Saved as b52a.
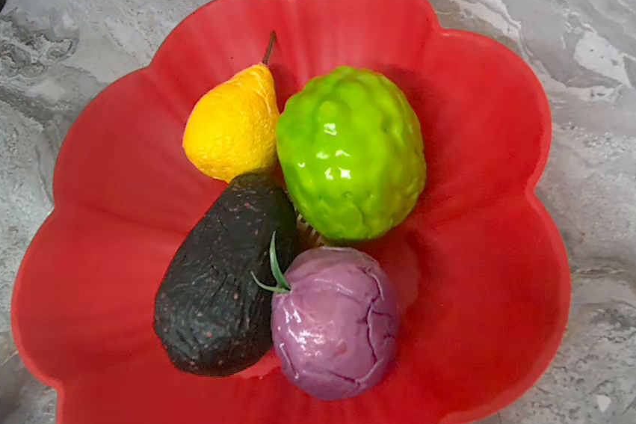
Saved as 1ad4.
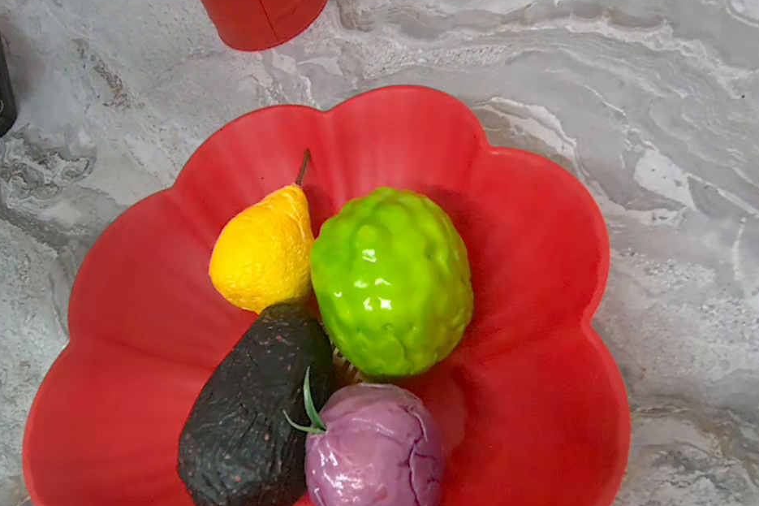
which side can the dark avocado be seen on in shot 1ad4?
Left
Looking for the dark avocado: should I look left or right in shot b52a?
Left
